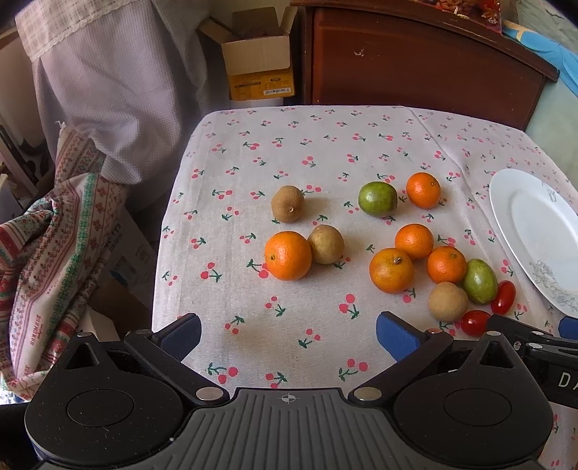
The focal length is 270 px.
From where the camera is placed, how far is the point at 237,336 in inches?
6.43

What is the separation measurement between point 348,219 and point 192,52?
15.84 inches

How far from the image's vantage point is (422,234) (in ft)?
0.581

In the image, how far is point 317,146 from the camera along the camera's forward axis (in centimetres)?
27.3

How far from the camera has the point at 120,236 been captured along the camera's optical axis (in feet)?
1.465

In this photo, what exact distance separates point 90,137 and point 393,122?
0.460 metres

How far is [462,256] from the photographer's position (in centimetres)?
16.8

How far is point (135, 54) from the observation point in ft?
0.940

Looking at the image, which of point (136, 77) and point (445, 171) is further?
point (136, 77)

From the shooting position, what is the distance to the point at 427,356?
74 millimetres

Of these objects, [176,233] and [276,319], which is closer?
[276,319]

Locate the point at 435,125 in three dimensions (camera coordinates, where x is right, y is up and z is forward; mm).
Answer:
(203, 174, 307)

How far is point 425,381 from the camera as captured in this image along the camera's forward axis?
0.199 ft

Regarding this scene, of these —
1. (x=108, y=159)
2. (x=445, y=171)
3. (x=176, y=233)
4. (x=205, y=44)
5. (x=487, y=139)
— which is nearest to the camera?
(x=176, y=233)

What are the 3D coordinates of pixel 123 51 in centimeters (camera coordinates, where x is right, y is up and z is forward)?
(-26.1, 31.2, 27.4)

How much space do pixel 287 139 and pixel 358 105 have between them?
5.21 inches

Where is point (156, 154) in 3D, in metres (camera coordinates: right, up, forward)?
(-0.218, 0.157, 0.383)

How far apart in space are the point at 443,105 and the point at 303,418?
0.470m

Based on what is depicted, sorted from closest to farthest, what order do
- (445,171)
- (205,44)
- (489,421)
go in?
(489,421)
(445,171)
(205,44)

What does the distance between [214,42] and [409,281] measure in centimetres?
53.9

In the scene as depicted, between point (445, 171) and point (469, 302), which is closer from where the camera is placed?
point (469, 302)

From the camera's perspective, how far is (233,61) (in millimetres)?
399

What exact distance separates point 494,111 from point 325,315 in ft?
1.572
